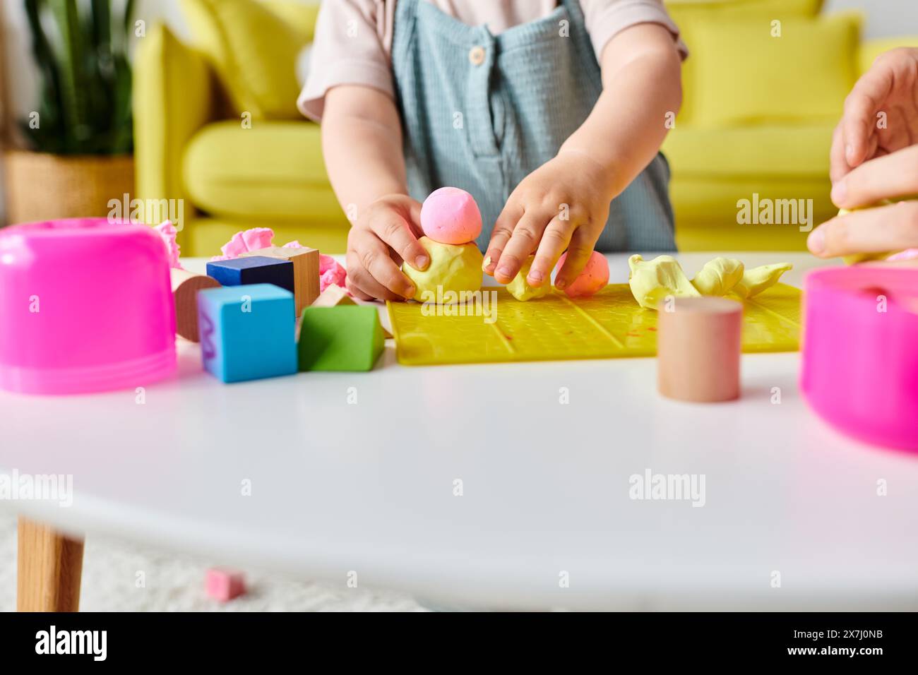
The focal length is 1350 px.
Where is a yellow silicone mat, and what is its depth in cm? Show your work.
Position in the image: (570, 327)
Opposite edges: (394, 335), (798, 320)
Span in pixels = sqrt((798 - 394)^2 + (335 - 320)^2) = 404 px
Physical span ≈ 21.7 cm
Distance = focal length * physical span / span in pixels = 1350 * 21.7 / 404 = 72.5 cm
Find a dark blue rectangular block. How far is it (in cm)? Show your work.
Position in the image: (253, 272)
Opposite edges: (207, 269), (292, 274)
Span in pixels = sqrt((292 - 207)^2 + (274 - 269)^2) = 85 px
Physical span ≈ 4.5 cm
Distance = focal length * physical span / span in pixels = 1350 * 4.5 / 85 = 71.5 cm
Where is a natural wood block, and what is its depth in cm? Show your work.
Position in the image: (698, 349)
Opposite edges: (698, 402), (700, 298)
Span in pixels = sqrt((700 - 698)^2 + (402 - 298)^2) = 104 px
Physical span ≈ 4.7 cm
Distance = focal length * physical span / span in pixels = 1350 * 4.7 / 104 = 61.0 cm
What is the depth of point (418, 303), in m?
0.802
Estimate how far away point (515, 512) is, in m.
0.507
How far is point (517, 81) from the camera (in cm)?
111.8
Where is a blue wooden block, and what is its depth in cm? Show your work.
Position in the image: (247, 332)
Opposite edges: (198, 302), (296, 360)
Span in pixels = sqrt((296 - 198)^2 + (360 - 302)^2) = 114 px
Physical span ≈ 5.4 cm
Distance = focal length * physical span / span in pixels = 1350 * 5.4 / 114 = 63.9 cm
